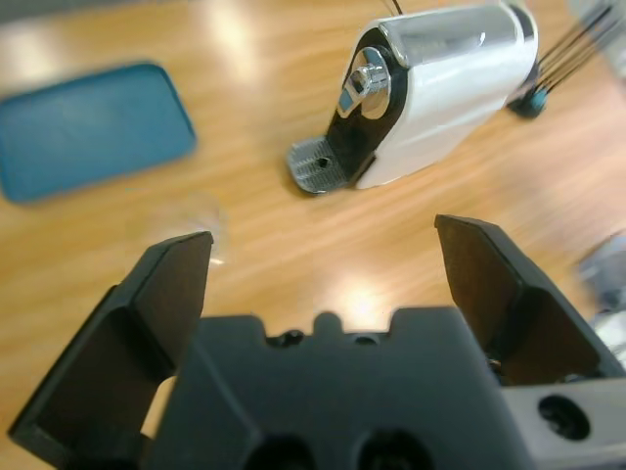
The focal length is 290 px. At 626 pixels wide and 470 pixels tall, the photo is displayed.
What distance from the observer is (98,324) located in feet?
0.221

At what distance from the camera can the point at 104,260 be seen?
0.351 m

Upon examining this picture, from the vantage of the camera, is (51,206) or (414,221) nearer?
(51,206)

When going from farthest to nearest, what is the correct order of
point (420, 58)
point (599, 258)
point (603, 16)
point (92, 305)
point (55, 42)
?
point (599, 258)
point (603, 16)
point (55, 42)
point (92, 305)
point (420, 58)

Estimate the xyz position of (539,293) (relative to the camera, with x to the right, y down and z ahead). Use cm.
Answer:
(5.4, 1.0, 7.0)

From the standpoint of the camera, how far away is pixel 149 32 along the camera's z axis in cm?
44.0

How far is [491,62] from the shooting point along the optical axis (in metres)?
0.292

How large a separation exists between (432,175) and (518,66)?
0.207 metres

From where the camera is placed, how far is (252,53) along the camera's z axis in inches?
18.70

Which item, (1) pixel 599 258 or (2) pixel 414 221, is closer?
(2) pixel 414 221

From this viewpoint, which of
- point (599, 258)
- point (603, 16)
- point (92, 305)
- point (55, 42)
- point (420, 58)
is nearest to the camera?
point (420, 58)

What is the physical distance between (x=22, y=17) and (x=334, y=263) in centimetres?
59.6

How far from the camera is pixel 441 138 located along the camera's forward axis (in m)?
0.387

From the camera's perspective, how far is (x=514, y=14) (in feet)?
0.988

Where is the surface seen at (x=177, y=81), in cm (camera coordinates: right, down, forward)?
(-21.2, -25.7, 43.1)

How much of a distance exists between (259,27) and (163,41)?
0.517 feet

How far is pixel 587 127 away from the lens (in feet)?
2.122

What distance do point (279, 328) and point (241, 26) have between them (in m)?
0.495

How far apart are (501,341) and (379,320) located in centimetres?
35.4

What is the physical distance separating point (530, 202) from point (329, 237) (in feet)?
1.353

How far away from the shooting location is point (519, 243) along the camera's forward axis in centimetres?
52.4

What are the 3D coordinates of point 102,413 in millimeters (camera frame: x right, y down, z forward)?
(-50, 37, 66)

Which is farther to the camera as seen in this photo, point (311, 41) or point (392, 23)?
point (311, 41)
